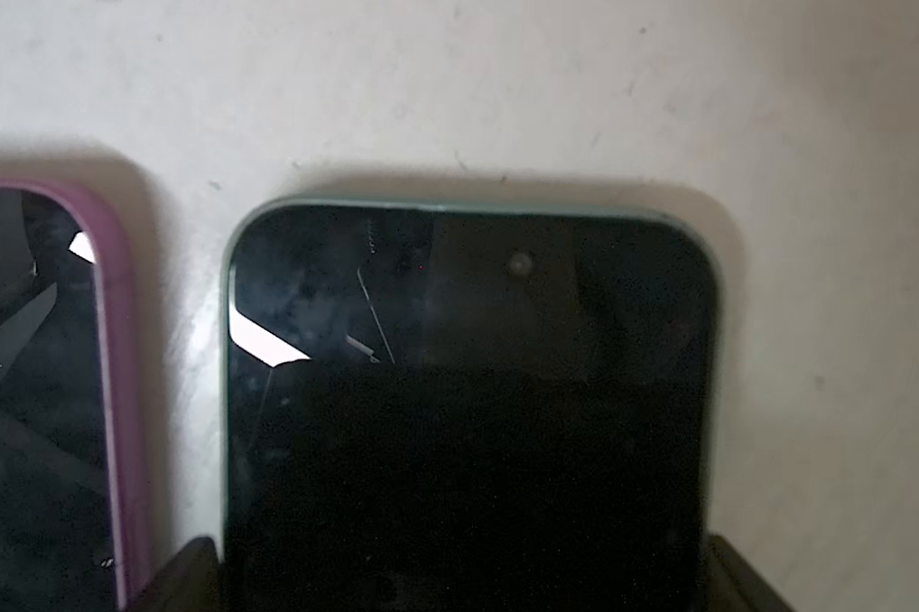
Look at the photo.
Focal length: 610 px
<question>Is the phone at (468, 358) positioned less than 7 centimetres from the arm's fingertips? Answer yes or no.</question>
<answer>yes</answer>
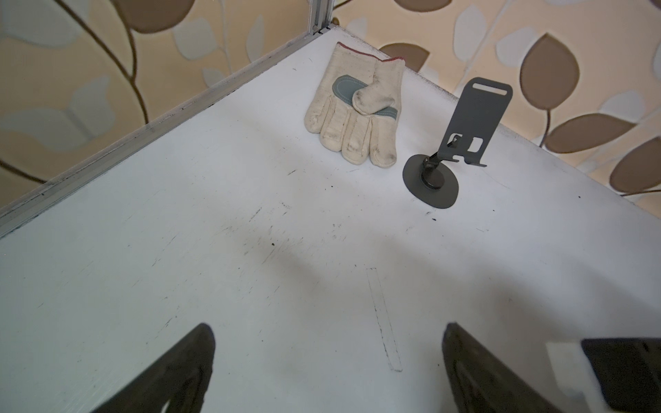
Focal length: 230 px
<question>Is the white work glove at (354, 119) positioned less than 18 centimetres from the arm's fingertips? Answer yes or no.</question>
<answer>no</answer>
